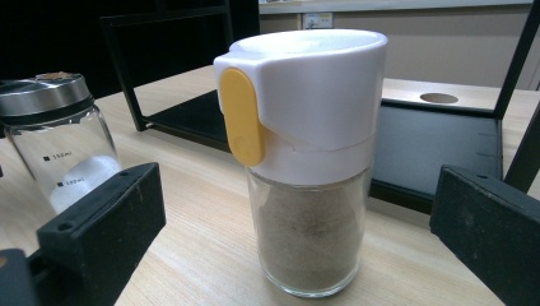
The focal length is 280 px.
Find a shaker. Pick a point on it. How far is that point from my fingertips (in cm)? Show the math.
Where the fingertips would meet: pixel (291, 169), depth ~ 11.2 cm
Shaker: pixel (312, 167), depth ~ 11.1 cm
Forward = object depth - fingertip depth = 11.1 - 11.2 = -0.1 cm
Right of the fingertips ~ 0.8 cm
Down from the fingertips ~ -0.1 cm
Distance = sqrt(forward**2 + right**2 + down**2) = sqrt((-0.1)**2 + 0.8**2 + (-0.1)**2) = 0.8 cm
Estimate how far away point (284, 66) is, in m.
0.087
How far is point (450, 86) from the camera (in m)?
0.496
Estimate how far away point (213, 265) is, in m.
0.194
